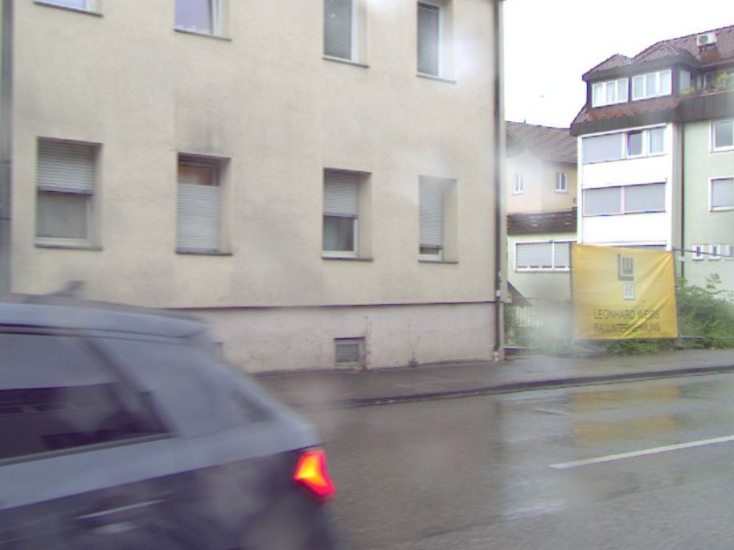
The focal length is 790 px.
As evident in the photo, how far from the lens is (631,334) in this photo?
55.4 feet

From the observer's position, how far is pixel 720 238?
4089 cm

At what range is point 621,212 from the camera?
1719 inches

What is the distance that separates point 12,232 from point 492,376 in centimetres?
676

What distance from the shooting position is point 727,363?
14979 mm

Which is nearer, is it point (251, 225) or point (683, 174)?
point (251, 225)

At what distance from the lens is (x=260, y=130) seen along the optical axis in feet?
36.6

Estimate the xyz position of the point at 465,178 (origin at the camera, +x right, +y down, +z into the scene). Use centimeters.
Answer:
(162, -157, 1377)

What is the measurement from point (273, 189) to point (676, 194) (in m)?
35.3

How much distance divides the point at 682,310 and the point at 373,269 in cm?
920

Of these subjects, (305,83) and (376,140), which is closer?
(305,83)

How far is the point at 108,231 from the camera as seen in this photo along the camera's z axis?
31.9 ft

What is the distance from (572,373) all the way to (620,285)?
195 inches

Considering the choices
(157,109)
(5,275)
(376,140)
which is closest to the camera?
(5,275)

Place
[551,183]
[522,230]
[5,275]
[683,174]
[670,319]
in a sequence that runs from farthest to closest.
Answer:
[551,183]
[522,230]
[683,174]
[670,319]
[5,275]

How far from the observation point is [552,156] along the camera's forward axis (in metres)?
57.6

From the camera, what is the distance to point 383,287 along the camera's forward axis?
1257 cm

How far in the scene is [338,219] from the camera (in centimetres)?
1256

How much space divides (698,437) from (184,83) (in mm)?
7197

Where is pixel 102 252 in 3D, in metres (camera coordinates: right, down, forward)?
(-3.35, -0.28, 9.67)

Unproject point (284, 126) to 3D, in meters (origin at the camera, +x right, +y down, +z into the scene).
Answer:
(-1.20, -2.08, 11.42)

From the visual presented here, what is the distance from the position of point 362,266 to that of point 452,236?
2.02 m

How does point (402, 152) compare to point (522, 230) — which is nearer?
point (402, 152)
